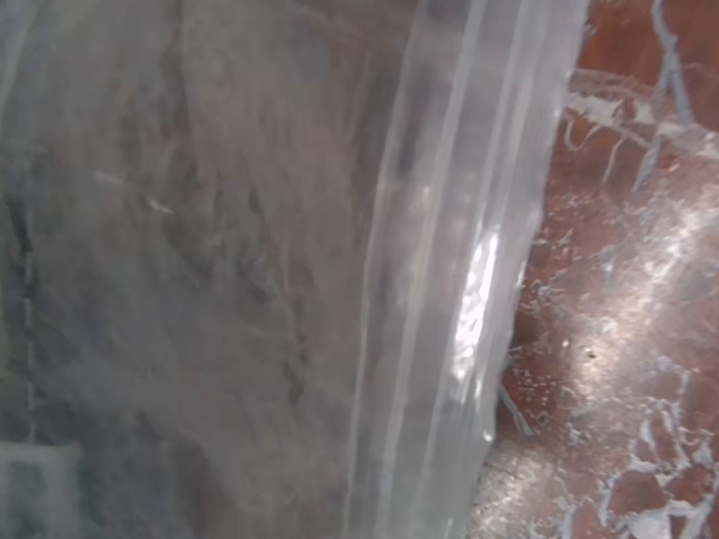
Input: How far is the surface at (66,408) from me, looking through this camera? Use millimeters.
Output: 159 mm
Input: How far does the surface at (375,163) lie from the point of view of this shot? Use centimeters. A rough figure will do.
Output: 13 cm
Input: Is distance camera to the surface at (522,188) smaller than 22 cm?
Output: Yes
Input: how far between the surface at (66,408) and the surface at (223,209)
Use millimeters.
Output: 78 mm
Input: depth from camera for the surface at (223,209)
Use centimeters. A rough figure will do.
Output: 14 cm
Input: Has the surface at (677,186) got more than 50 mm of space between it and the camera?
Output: Yes
